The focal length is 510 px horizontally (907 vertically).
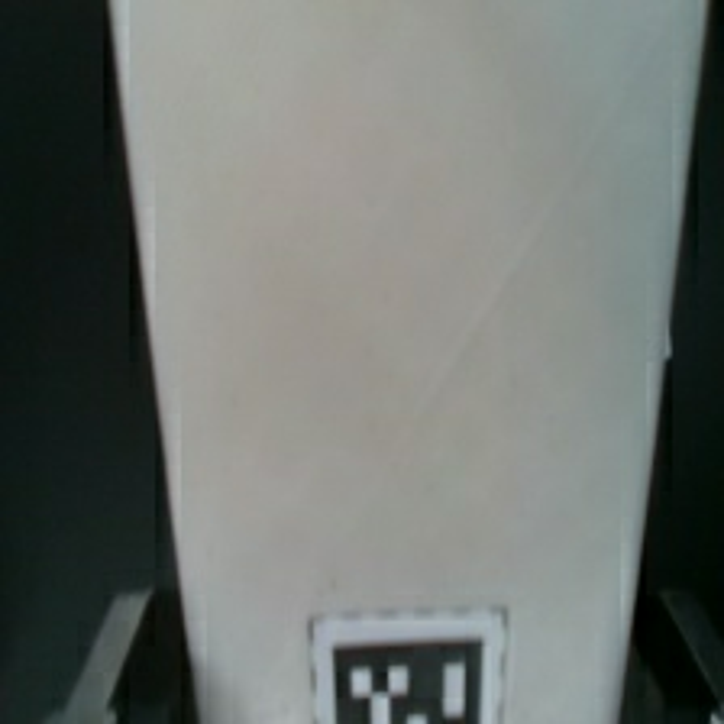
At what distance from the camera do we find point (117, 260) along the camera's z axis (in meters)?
0.24

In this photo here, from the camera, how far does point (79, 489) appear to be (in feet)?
0.89

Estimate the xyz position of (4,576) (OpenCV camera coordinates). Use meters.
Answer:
(-0.204, 0.070, 0.287)

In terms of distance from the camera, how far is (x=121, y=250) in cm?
23.6

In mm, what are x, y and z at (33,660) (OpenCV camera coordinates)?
(-198, 102, 304)

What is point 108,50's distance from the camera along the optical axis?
0.703 ft

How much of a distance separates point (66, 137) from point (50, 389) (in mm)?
76

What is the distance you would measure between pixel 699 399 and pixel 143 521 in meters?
0.29

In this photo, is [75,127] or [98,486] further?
[98,486]

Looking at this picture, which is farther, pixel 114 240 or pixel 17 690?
pixel 17 690

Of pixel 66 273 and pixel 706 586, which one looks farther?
pixel 706 586

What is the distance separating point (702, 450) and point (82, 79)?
1.029 feet

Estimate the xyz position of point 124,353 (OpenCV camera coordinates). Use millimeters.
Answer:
(-118, -1, 250)

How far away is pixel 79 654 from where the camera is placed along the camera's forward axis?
302 millimetres

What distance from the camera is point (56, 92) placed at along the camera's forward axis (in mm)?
218

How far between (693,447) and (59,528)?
1.106ft

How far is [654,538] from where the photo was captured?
0.924 feet

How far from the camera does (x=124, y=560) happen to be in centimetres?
28.3

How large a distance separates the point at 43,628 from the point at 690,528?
367 mm

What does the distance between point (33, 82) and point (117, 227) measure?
46 millimetres

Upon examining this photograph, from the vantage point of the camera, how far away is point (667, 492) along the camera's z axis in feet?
0.90
